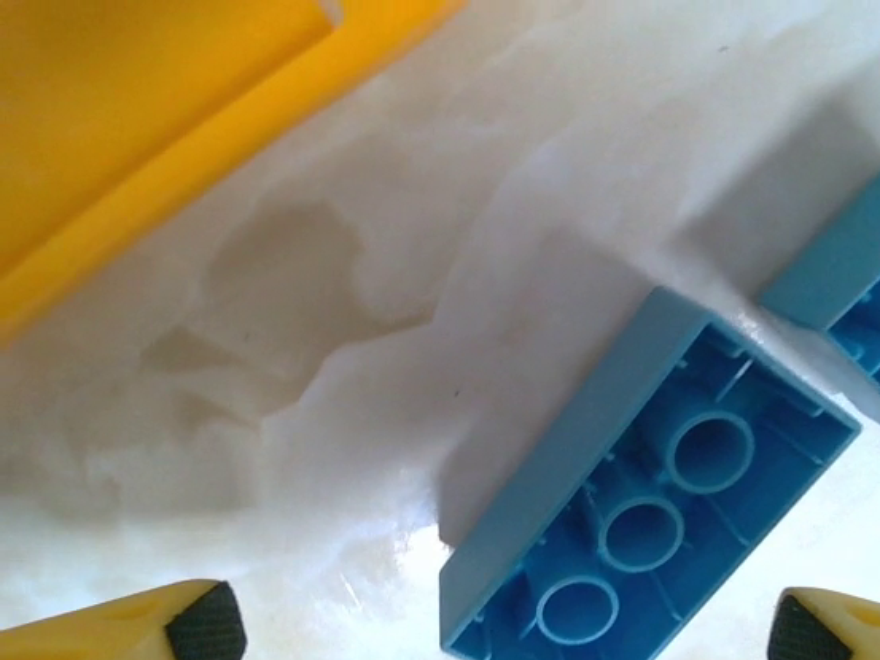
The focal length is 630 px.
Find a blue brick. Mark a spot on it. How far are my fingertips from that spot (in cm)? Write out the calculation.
Where the fingertips would meet: pixel (504, 615), depth ≈ 9.4 cm
Blue brick: pixel (688, 444), depth ≈ 9.7 cm
Forward = object depth - fingertip depth = 9.7 - 9.4 = 0.3 cm
Right of the fingertips ≈ 2.9 cm
Down from the fingertips ≈ -2.5 cm
Total distance = √(forward² + right² + down²) = √(0.3² + 2.9² + (-2.5)²) = 3.8 cm
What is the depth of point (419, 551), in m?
0.12
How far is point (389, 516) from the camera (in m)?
0.11
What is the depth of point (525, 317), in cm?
10.3
